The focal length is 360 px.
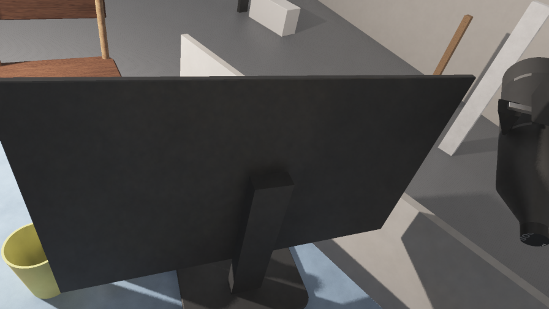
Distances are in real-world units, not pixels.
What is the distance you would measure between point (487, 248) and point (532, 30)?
1.098 meters

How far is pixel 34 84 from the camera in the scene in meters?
0.300

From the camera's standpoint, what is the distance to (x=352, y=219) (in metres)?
0.643

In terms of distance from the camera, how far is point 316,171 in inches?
20.20

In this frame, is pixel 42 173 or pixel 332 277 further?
pixel 332 277

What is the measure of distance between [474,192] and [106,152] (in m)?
2.177

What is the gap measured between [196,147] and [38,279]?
34.0cm

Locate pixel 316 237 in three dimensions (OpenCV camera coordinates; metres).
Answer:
(0.075, 0.149, 0.645)

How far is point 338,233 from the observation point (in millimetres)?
664

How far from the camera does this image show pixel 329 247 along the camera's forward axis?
903 millimetres

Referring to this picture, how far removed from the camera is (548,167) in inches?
17.68

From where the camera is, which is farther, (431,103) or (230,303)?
(230,303)

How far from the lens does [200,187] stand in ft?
1.489

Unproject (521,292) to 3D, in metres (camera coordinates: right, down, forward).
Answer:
(0.406, 0.227, 0.591)

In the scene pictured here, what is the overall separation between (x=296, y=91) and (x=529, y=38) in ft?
6.382

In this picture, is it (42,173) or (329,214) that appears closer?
(42,173)

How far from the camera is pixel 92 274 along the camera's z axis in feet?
1.646
